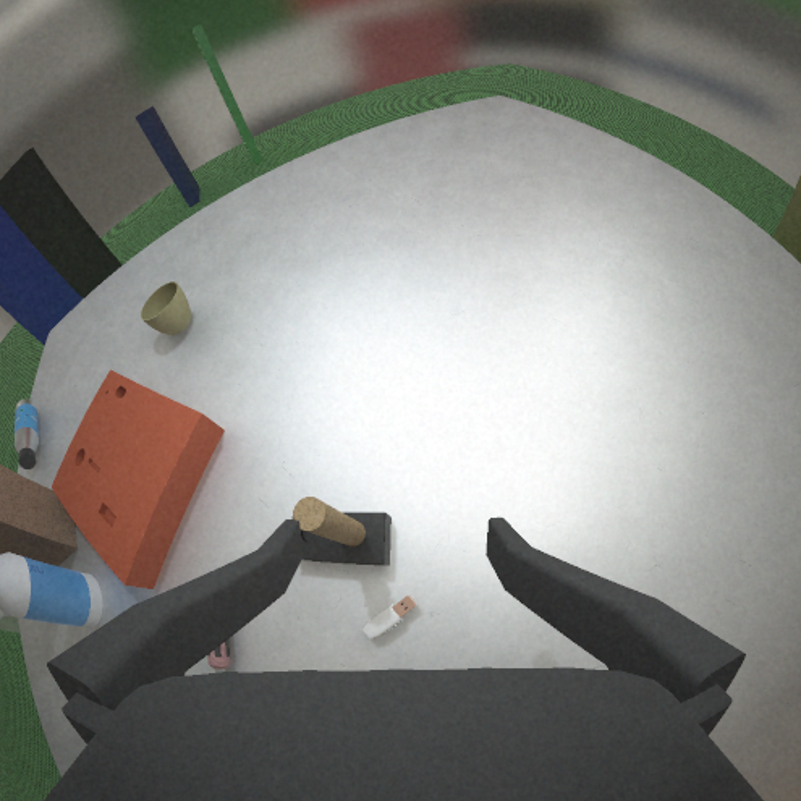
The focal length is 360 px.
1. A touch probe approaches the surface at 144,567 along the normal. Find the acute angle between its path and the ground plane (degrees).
0
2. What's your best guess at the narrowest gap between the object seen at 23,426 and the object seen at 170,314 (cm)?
27.8
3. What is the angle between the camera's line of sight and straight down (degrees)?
30
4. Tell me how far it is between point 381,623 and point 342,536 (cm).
6.3
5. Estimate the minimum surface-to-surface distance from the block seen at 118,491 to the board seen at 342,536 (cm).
10.5
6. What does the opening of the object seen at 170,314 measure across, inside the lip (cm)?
5.6
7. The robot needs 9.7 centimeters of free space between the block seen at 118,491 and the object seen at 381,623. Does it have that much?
yep
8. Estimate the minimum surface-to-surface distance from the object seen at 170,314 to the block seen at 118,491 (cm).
6.6
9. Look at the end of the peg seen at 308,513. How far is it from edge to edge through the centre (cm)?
1.6
